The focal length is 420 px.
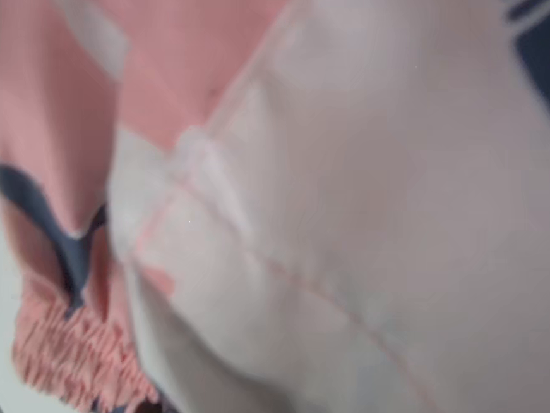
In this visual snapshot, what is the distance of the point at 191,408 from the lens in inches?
3.54

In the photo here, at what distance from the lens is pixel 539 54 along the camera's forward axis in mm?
64

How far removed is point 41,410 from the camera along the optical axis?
0.17 metres

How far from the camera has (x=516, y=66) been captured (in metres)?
0.07
